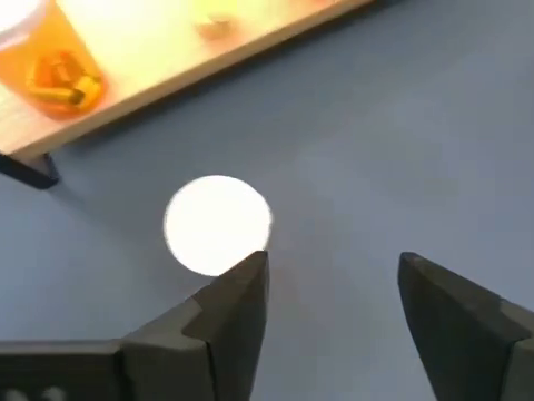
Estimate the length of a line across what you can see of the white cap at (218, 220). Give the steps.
True span ≈ 4.6 cm
Edges: (170, 249), (260, 195)
Apparent span = √((260 − 170)² + (249 − 195)²) = 105 px
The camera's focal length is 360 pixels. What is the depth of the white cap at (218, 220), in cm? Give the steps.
Depth = focal length × true span / apparent span = 360 × 4.6 / 105 = 15.8 cm
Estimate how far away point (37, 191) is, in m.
0.21
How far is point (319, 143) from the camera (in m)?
0.24
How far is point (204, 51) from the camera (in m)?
0.20
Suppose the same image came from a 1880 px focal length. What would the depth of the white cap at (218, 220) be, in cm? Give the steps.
Depth = focal length × true span / apparent span = 1880 × 4.6 / 105 = 82.4 cm
